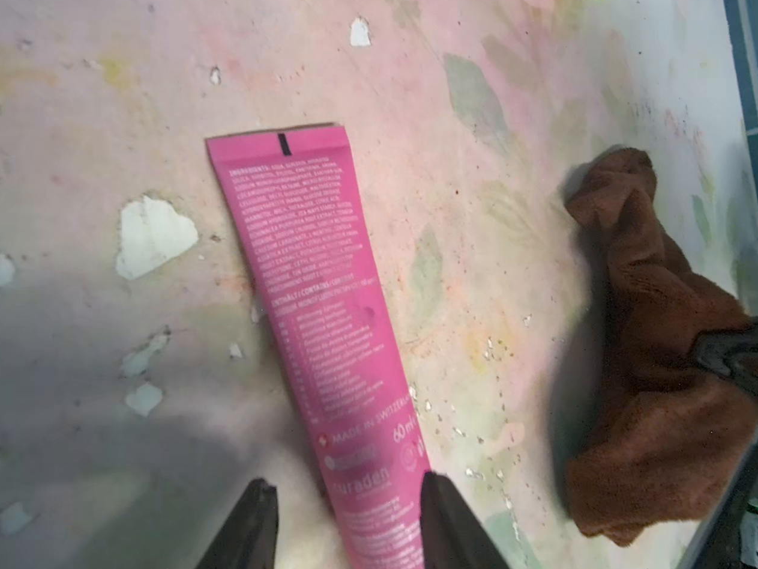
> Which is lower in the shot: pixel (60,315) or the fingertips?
the fingertips
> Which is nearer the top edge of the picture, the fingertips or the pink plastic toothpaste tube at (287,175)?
the pink plastic toothpaste tube at (287,175)
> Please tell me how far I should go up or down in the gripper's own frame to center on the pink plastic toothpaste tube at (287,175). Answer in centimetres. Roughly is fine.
up: 5
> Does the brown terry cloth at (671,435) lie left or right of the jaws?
right
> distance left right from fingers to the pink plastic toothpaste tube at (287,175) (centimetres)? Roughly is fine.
left: 2
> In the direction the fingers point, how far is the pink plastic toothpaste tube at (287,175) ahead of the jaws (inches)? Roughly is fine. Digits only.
2
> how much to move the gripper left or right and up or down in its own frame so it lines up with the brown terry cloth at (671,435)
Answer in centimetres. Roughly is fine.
right: 14 / down: 6
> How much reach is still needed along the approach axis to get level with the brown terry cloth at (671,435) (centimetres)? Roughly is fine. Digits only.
6
